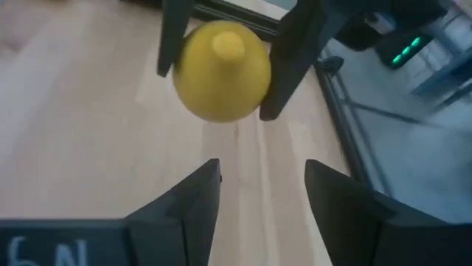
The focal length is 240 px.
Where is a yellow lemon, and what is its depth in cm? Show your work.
Position in the image: (222, 67)
Edges: (203, 119), (242, 25)
Apparent span = √((242 − 203)² + (119 − 25)²) = 102 px
Actual span ≈ 3.6 cm
Distance from the camera = focal length × actual span / apparent span = 240 × 3.6 / 102 = 8.5 cm
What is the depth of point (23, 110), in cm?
24.2
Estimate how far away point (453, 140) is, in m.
2.393
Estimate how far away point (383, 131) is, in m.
2.011
